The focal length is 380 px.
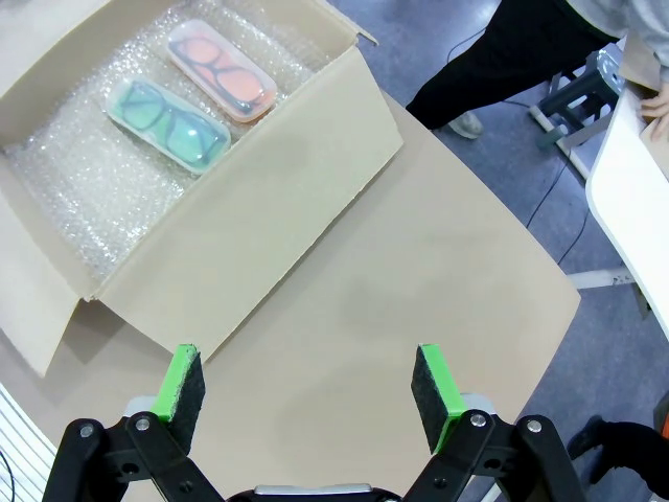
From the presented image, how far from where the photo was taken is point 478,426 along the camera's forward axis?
0.091m

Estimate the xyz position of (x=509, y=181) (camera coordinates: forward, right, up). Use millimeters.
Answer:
(1533, 775, 343)

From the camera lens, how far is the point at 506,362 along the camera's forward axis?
437mm

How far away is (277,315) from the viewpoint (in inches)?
15.29

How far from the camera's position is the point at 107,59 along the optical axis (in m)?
0.367

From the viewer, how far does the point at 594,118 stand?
1639 mm

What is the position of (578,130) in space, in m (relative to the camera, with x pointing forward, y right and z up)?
(1.588, 1.259, 0.663)

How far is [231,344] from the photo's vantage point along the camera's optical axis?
0.374 m

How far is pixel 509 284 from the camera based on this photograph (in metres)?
0.453

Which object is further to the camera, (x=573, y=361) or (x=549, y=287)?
(x=573, y=361)

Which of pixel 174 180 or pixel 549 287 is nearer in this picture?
pixel 174 180

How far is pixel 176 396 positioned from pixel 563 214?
6.220 feet

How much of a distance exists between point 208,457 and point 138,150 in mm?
348

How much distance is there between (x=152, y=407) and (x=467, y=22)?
2206 millimetres

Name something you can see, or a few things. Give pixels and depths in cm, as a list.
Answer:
- pink case (222, 70): 38.4 cm
- green case (167, 119): 36.4 cm

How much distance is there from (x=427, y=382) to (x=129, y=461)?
9.8 centimetres

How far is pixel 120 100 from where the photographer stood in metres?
0.374

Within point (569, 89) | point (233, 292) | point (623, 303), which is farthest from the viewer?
point (623, 303)
